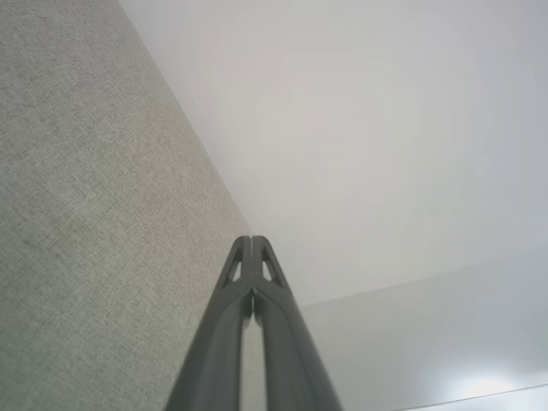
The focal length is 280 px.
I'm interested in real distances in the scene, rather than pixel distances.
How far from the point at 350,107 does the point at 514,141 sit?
0.31 metres

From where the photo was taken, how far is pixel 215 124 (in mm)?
578

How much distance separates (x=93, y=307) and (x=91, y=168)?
0.10 m

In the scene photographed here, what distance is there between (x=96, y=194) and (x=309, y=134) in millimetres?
464

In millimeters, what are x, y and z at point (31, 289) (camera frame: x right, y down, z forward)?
(-124, 43, 132)

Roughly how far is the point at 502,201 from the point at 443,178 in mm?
146

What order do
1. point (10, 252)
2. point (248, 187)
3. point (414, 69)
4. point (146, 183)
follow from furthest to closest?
1. point (248, 187)
2. point (414, 69)
3. point (146, 183)
4. point (10, 252)

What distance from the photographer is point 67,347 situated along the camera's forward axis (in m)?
0.14

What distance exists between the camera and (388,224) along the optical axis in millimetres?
698

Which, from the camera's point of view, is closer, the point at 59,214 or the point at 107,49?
the point at 59,214

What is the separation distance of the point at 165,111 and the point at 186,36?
247 mm

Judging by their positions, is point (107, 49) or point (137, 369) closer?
point (137, 369)

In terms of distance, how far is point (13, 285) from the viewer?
0.12 meters

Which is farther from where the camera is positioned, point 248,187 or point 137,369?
point 248,187

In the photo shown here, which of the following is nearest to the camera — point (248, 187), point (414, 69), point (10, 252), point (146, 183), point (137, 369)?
point (10, 252)

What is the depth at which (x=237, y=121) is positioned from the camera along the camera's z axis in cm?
57.3

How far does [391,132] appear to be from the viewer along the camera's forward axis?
1.844 ft

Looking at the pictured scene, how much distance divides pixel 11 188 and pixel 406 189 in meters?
0.66

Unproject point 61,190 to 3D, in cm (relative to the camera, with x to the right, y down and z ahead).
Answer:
(-13.1, -0.9, 16.2)

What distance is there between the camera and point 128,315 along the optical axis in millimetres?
181

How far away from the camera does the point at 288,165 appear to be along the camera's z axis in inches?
24.58

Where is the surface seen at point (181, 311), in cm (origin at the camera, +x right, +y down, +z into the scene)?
(-7.8, 8.9, 23.1)

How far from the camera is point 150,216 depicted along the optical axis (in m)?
0.23
